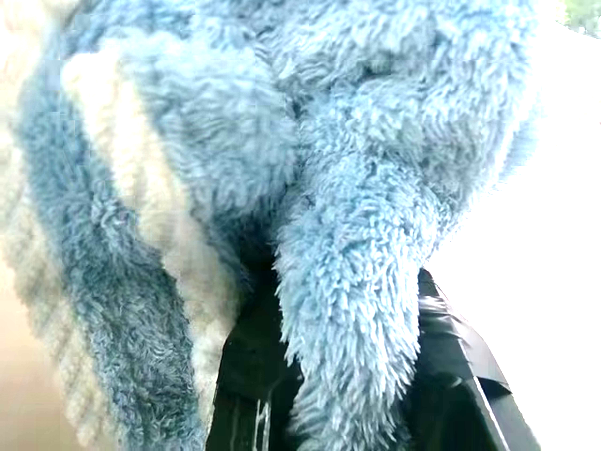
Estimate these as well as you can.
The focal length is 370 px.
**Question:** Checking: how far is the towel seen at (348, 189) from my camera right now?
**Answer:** Its depth is about 5.8 centimetres.

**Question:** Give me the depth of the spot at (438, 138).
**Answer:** It's 5.9 centimetres away.

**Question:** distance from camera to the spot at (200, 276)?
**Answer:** The spot at (200, 276) sits about 7.1 centimetres away.

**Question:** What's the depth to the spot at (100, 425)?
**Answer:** That's 8.3 centimetres.

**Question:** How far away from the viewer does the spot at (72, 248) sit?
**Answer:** That's 7.3 centimetres.

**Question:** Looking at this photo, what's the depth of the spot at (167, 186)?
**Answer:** It's 6.1 centimetres away.

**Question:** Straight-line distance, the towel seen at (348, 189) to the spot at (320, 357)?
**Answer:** Roughly 2.6 centimetres in a straight line.

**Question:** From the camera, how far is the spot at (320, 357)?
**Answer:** The depth is 5.4 centimetres.

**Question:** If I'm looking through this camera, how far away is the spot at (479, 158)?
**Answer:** It's roughly 6.1 centimetres from the lens.

